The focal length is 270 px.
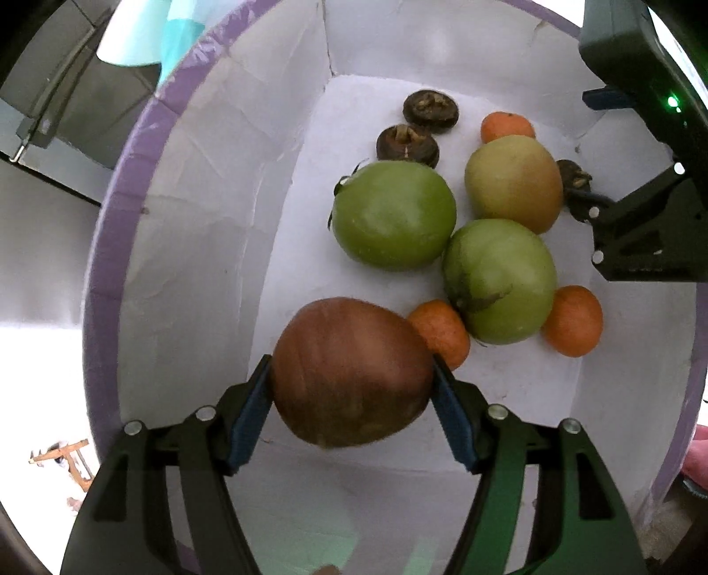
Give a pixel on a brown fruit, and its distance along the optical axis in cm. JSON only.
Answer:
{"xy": [352, 372], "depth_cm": 8.6}

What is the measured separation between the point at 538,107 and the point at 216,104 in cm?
24.7

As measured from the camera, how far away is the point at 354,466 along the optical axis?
15.1cm

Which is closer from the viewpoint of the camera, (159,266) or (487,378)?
(159,266)

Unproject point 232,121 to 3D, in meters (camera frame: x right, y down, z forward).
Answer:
(-0.055, -0.077, 0.098)

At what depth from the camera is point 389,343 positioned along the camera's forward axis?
93mm

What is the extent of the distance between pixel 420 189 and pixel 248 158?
88 millimetres

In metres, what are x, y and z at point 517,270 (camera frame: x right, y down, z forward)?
(0.073, -0.009, 0.105)

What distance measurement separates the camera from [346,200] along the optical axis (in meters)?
0.121

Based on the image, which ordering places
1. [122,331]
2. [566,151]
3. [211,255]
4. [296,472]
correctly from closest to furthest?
1. [122,331]
2. [211,255]
3. [296,472]
4. [566,151]

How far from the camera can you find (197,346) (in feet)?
0.348

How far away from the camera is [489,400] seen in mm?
153

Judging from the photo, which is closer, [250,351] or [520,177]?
[520,177]

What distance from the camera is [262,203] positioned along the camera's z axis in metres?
0.147

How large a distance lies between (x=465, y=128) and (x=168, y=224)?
20.8 centimetres

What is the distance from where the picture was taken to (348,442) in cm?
8.9

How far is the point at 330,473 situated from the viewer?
14.3 cm

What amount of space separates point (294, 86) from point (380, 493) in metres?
0.258
